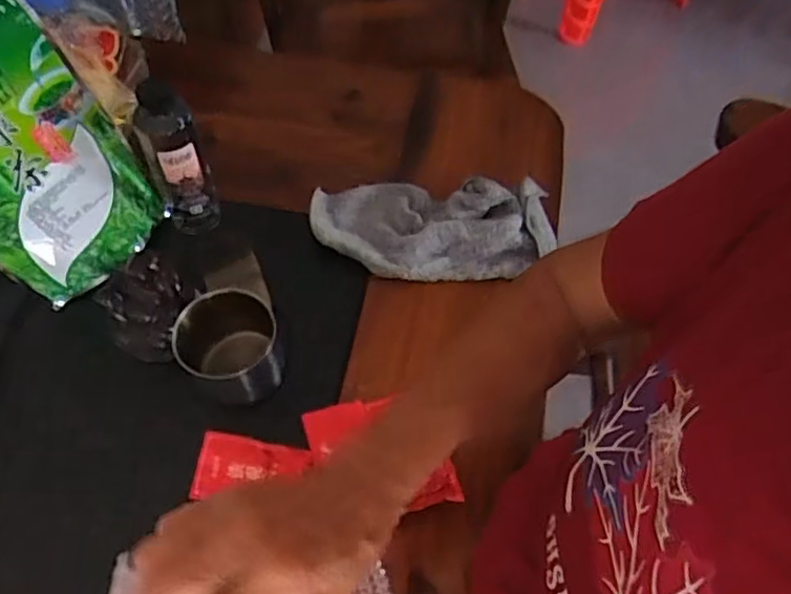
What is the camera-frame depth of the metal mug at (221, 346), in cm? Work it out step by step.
Opposite edges: (229, 288), (229, 405)
Actual span parallel to the image plane ≈ 10.5 cm
Span in pixels = 405 - 288 = 117 px
Focal length ≈ 670 px
Depth = focal length × actual span / span in pixels = 670 × 10.5 / 117 = 60.1 cm
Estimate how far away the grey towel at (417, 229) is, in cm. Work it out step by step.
Opposite edges: (316, 238), (550, 225)
Actual span parallel to the image plane ≈ 24.4 cm
Span in pixels = √((550 - 316)² + (238 - 225)²) = 234 px
Depth = focal length × actual span / span in pixels = 670 × 24.4 / 234 = 69.9 cm
